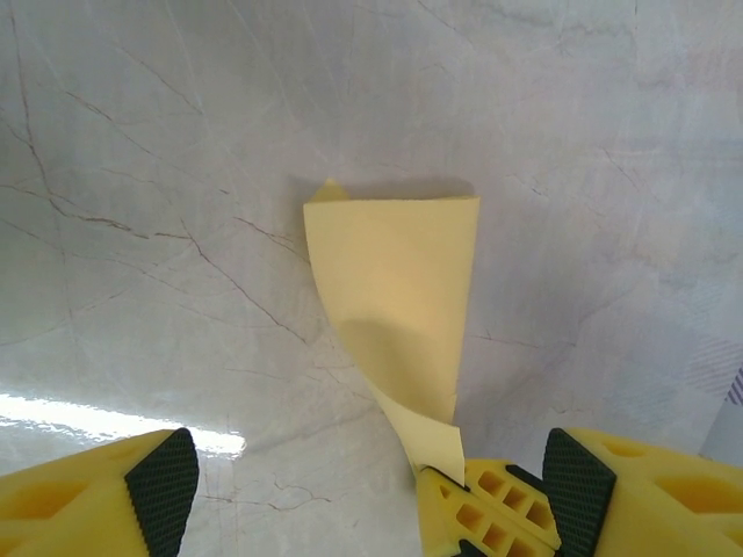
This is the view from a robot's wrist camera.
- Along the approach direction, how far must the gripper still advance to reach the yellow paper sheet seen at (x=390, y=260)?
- about 3.8 inches
